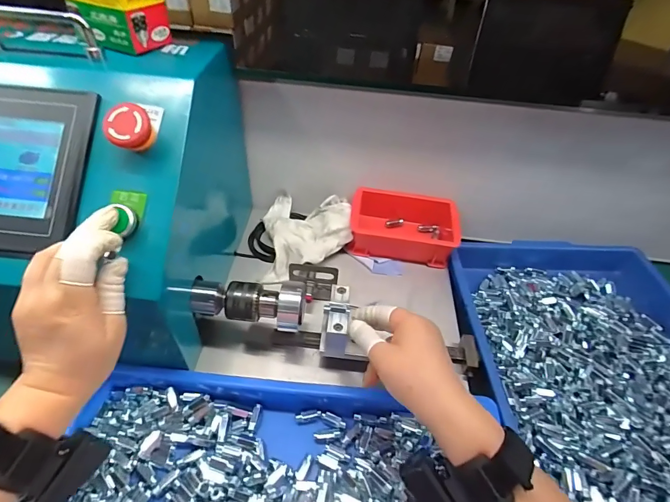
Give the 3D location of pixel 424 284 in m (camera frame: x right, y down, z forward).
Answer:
(0.122, 0.046, 0.529)

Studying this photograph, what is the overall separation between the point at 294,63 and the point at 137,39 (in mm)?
2056

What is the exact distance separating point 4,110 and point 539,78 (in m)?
1.72

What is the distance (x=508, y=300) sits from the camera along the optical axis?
51.5 centimetres

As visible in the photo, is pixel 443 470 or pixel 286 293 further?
pixel 286 293

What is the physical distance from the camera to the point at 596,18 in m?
1.38

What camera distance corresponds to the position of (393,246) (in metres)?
0.55

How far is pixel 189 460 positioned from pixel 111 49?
405 mm

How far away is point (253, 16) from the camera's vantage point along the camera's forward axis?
2.12 metres

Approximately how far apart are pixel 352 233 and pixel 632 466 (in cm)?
38.6

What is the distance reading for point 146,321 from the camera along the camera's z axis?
1.483 ft

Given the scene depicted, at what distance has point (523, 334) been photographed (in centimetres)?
48.0

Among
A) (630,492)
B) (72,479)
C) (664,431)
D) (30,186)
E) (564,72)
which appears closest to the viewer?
(72,479)

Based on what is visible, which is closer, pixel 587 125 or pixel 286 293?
pixel 286 293

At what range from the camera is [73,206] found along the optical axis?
325mm

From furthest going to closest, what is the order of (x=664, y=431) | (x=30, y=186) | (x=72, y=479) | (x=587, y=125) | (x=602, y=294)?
(x=587, y=125), (x=602, y=294), (x=664, y=431), (x=30, y=186), (x=72, y=479)

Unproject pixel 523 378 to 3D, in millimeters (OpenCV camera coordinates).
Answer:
(213, 144, 439)

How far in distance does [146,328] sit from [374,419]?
28.2 centimetres

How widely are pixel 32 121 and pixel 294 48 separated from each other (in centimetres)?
214.5

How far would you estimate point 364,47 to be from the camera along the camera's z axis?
2135 mm

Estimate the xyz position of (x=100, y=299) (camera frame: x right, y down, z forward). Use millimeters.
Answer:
(-179, 37, 290)

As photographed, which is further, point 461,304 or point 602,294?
point 602,294

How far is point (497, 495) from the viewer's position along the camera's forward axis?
0.27 meters
